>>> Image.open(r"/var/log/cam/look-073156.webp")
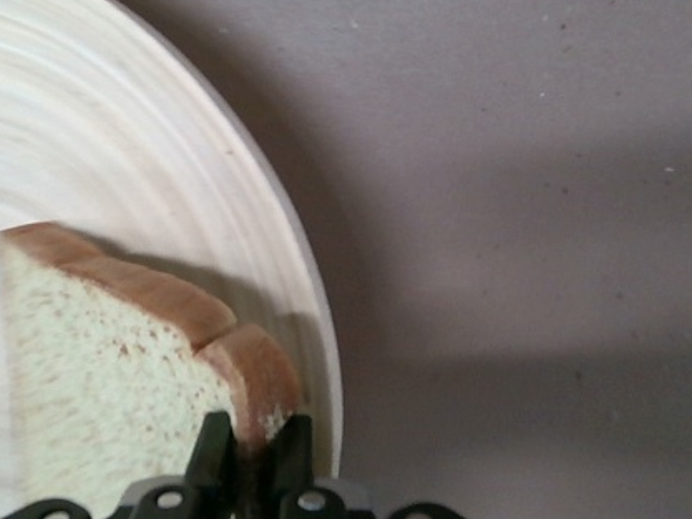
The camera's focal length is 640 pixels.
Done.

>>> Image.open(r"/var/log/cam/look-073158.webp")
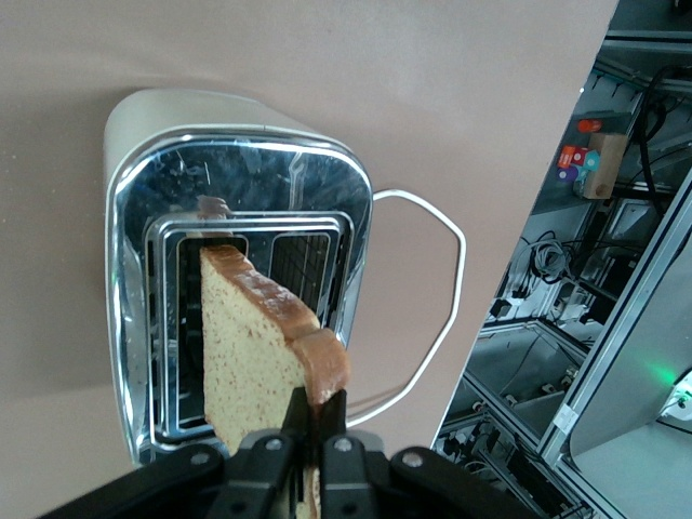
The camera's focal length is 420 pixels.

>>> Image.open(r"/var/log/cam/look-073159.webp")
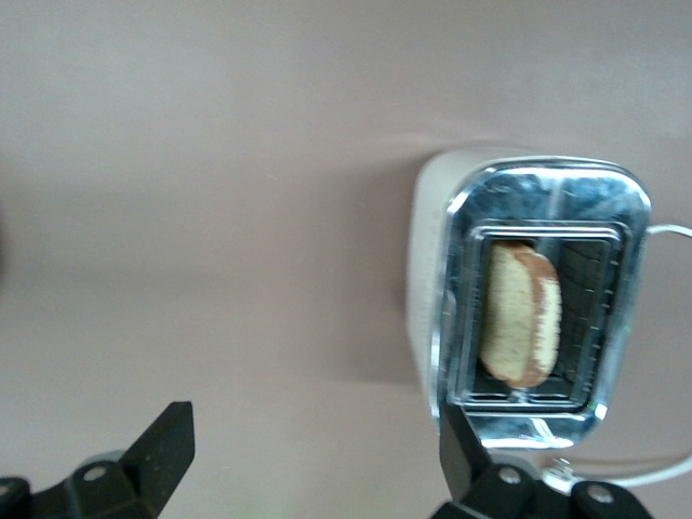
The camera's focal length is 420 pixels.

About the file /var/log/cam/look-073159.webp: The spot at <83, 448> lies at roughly 22.9 inches from the camera.
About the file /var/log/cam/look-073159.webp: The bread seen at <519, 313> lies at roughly 11.8 inches from the camera.
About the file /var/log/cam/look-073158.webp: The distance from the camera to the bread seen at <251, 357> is 7.5 inches.
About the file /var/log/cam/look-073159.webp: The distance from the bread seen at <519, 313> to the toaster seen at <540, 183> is 3.7 inches.
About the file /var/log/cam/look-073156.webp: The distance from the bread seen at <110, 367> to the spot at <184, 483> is 2.6 inches.
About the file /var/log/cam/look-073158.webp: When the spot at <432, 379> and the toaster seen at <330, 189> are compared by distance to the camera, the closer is the toaster seen at <330, 189>.
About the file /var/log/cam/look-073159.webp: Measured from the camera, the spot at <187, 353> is 21.2 inches away.
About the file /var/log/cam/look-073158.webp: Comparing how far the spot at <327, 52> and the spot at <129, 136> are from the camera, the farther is the spot at <327, 52>.
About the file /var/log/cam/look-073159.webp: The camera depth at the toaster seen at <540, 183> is 11.5 inches.
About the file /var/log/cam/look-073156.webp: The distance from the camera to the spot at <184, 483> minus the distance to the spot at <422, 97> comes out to -2.9 inches.
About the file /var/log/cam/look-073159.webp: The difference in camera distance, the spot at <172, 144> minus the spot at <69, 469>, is -5.0 inches.
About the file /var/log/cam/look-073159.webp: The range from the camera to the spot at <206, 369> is 21.5 inches.
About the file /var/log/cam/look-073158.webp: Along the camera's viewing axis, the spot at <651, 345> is 45.8 inches out.
